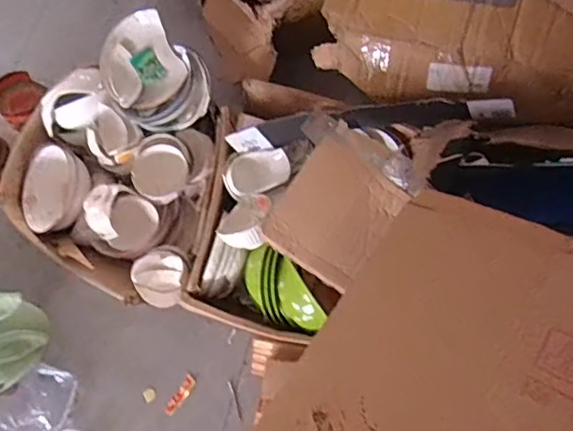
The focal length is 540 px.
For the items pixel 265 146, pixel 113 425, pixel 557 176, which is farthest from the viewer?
pixel 113 425

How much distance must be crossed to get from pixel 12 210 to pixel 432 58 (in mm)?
891

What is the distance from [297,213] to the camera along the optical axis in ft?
2.61

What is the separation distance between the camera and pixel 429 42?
82.0cm

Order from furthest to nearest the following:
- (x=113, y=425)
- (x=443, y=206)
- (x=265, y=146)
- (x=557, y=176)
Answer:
(x=113, y=425) → (x=265, y=146) → (x=557, y=176) → (x=443, y=206)

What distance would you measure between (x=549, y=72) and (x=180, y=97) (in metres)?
0.69

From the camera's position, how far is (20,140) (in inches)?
46.30

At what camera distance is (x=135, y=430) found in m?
1.19

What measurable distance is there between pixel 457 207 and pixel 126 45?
2.543 ft

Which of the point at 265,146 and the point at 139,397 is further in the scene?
the point at 139,397

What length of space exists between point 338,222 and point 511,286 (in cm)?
26.2

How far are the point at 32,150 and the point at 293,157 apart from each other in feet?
1.84

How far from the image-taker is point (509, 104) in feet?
2.73

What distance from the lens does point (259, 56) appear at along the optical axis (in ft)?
3.90

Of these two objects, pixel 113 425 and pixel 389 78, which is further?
pixel 113 425

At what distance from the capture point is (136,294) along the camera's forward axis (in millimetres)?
1097

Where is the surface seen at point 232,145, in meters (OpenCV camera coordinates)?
(-0.105, -0.142, 1.069)

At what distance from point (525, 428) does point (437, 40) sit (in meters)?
0.56

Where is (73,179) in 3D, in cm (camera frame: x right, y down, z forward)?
(-42.7, -7.8, 111.2)

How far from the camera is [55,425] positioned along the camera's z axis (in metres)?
1.15

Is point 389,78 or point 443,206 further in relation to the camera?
point 389,78

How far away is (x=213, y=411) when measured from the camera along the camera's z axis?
1.17 m

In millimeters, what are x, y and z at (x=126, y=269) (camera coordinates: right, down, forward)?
(-314, 103, 1103)
